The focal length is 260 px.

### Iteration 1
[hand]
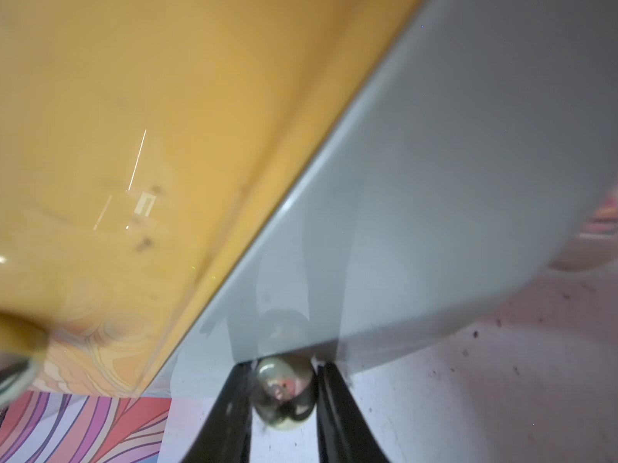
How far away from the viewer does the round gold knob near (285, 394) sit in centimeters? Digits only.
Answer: 7.9

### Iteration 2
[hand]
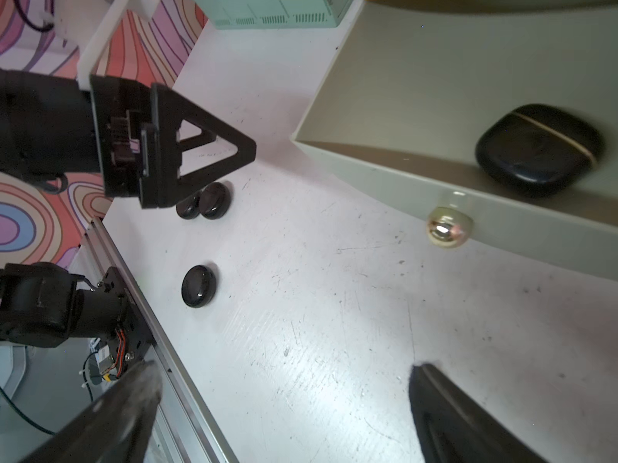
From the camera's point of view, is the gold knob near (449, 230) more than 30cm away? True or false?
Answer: False
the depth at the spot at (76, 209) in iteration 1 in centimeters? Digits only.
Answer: 4.3

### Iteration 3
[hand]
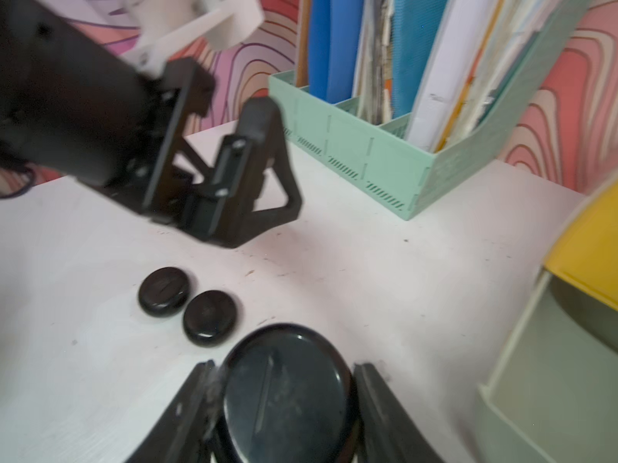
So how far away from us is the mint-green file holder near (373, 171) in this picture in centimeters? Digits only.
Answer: 37.4

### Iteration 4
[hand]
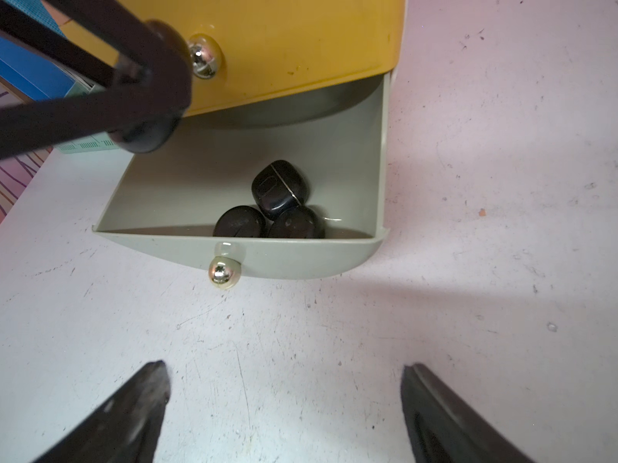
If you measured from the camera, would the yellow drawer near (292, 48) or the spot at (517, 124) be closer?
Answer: yellow drawer near (292, 48)
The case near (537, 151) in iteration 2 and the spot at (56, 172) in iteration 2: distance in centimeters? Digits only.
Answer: 31.1
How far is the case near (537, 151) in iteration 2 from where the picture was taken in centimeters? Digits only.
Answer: 16.5
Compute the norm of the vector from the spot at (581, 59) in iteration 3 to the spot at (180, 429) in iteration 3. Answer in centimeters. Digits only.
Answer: 61.4
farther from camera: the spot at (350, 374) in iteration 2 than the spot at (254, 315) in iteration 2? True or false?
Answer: False
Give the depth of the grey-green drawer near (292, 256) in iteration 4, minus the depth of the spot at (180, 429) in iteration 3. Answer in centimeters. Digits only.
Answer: 9.2
